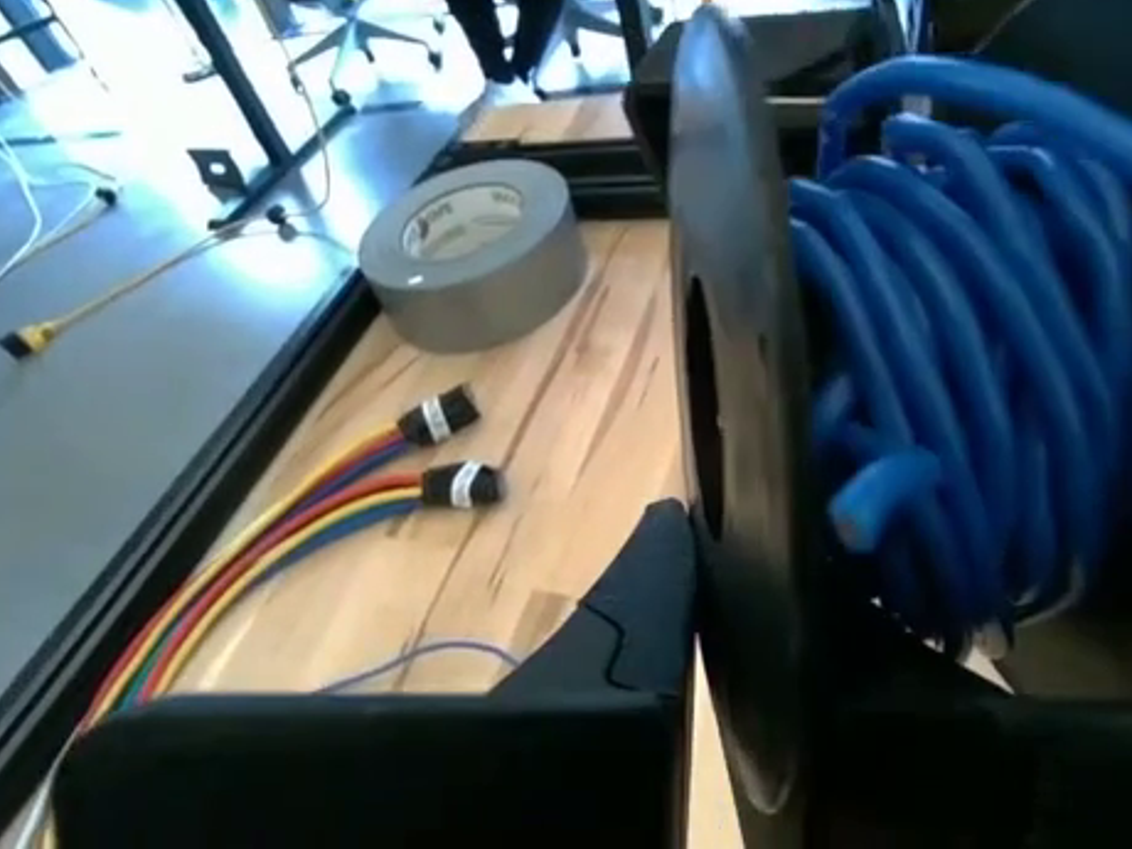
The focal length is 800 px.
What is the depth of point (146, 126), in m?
3.472
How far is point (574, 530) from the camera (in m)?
0.370
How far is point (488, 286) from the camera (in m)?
0.454
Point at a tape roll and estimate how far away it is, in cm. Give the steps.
Position in the image: (471, 247)
Edge pixels: (375, 290), (573, 224)
Apparent span = sqrt((573 - 375)^2 + (290 - 224)^2) = 209 px
True span: about 12.3 cm
Depth = focal length * true span / apparent span = 800 * 12.3 / 209 = 47.1 cm
